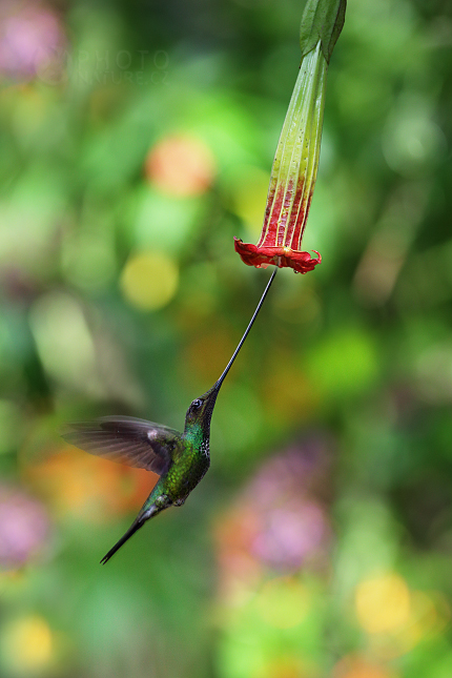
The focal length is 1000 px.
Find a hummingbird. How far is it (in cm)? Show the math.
Location: (158, 447)
Endpoints: (101, 562), (275, 268)
Size in the image = √((275 - 101)² + (562 - 268)²) = 342 px
Actual size ≈ 21.5 cm
Depth = focal length × actual size / size in the image = 1000 × 21.5 / 342 = 62.9 cm
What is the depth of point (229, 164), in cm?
93.6
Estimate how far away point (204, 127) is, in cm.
95.7
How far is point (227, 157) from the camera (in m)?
0.938
